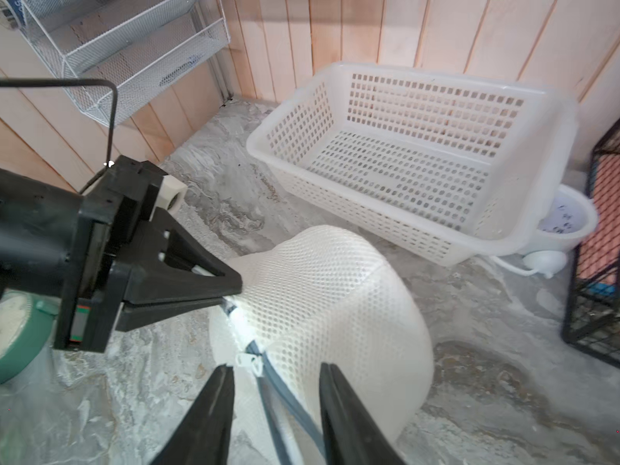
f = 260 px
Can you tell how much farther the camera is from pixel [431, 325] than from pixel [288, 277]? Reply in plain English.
Roughly 12.3 centimeters farther from the camera.

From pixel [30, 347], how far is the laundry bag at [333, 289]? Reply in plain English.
Estimated: 45.7 centimeters.

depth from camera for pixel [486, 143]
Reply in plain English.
That's 43.1 centimeters.

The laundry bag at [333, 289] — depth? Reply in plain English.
I'd estimate 19.0 centimeters.

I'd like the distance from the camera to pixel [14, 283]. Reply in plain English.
11.8 centimeters from the camera.

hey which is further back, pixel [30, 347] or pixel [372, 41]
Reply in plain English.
Pixel [372, 41] is the more distant one.

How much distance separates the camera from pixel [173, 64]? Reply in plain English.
The depth is 50.9 centimeters.

